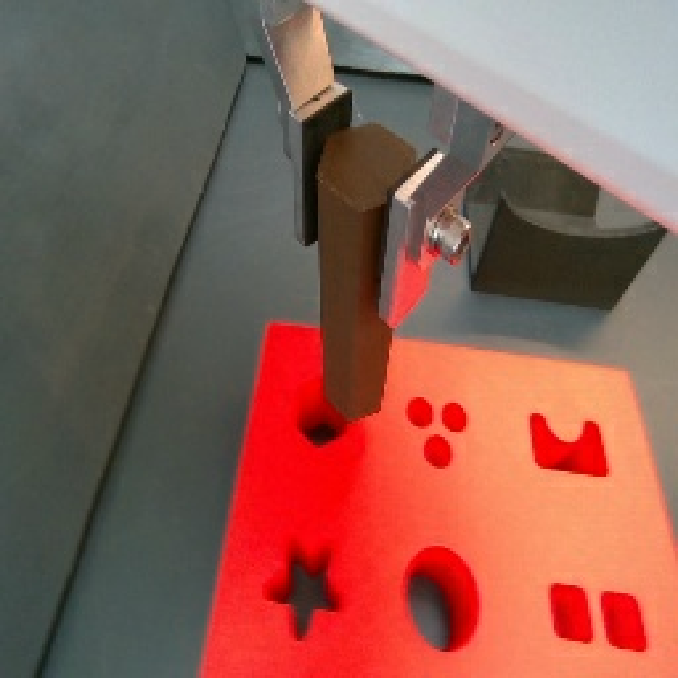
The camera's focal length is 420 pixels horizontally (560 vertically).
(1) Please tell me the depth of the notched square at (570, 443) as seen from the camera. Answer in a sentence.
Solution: The depth at the notched square at (570, 443) is 0.236 m.
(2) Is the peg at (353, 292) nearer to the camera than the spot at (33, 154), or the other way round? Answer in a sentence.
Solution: In the depth comparison of the spot at (33, 154) and the peg at (353, 292), the closer one is the peg at (353, 292).
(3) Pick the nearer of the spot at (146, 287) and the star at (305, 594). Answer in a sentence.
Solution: Of the star at (305, 594) and the spot at (146, 287), the one nearer the lens is the star at (305, 594).
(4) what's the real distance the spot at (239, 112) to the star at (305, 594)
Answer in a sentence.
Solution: The vector from the spot at (239, 112) to the star at (305, 594) has a length of 0.372 m.
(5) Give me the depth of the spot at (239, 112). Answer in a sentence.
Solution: Along the camera's viewing axis, the spot at (239, 112) is 0.448 m out.
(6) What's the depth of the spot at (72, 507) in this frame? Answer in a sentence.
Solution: The spot at (72, 507) is at a depth of 0.246 m.
